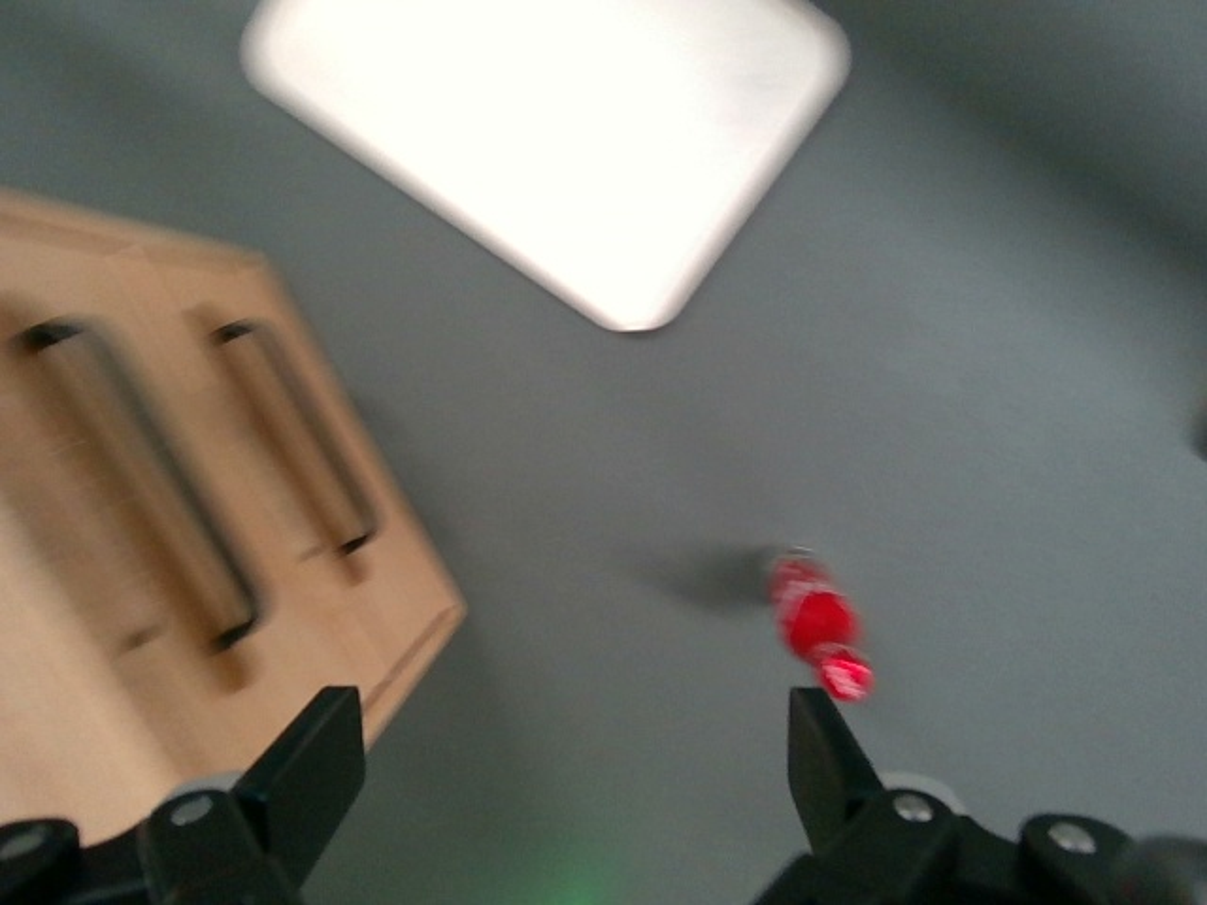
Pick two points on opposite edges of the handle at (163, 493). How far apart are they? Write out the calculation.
True size ≈ 16.6 cm
Edge pixels: (53, 321), (250, 629)
Size in the image = √((250 - 53)² + (629 - 321)²) = 366 px
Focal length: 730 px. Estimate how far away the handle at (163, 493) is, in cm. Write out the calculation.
Depth = focal length · true size / size in the image = 730 · 16.6 / 366 = 33.1 cm
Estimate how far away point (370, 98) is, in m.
0.56
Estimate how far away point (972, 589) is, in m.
0.60
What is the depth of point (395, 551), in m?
0.56
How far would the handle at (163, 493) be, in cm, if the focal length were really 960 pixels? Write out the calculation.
Depth = focal length · true size / size in the image = 960 · 16.6 / 366 = 43.5 cm
